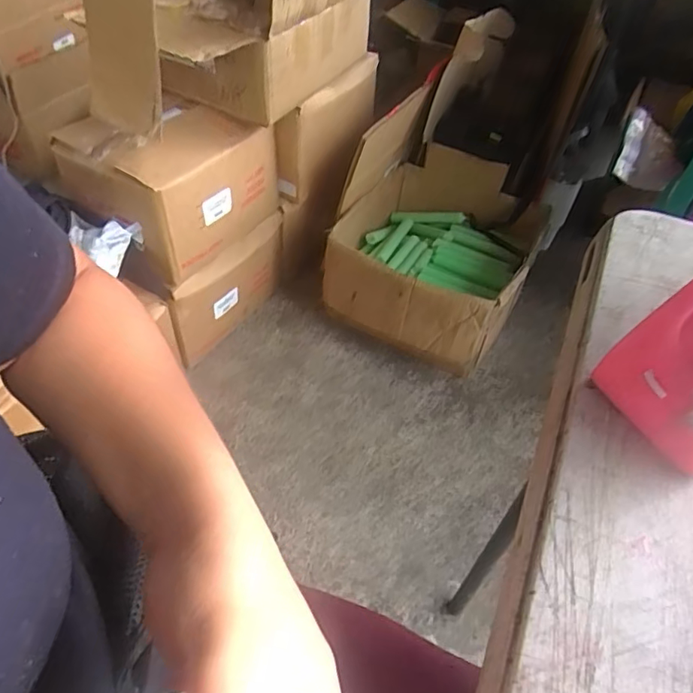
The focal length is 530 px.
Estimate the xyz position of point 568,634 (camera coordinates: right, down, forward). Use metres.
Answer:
(0.095, 0.124, 0.230)

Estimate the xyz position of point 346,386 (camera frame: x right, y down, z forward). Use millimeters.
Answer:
(1, 91, 1208)

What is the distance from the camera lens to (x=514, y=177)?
1.370 m

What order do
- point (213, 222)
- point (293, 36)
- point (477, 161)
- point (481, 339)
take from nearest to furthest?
point (293, 36) → point (213, 222) → point (481, 339) → point (477, 161)

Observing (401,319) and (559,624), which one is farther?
(401,319)

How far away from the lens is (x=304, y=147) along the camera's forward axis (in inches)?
47.20

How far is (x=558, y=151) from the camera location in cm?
137.1

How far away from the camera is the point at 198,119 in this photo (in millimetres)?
1038

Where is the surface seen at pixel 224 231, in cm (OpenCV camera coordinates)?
(-24.9, -23.4, 109.0)

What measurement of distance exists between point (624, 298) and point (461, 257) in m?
0.969

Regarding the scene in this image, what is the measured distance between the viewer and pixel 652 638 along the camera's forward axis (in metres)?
0.228

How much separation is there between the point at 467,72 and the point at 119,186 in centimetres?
85.9

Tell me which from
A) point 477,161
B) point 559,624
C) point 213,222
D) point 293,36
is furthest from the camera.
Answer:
point 477,161

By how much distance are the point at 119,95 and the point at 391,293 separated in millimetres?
623

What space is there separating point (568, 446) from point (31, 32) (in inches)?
71.71

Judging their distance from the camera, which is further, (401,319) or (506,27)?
(506,27)

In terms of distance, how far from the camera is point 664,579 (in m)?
0.245

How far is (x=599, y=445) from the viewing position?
29.3cm

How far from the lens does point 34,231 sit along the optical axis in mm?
245

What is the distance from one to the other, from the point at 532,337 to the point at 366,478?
0.748 m

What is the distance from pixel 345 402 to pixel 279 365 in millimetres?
175

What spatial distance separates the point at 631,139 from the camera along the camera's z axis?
1.662 meters

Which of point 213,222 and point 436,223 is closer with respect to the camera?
point 213,222
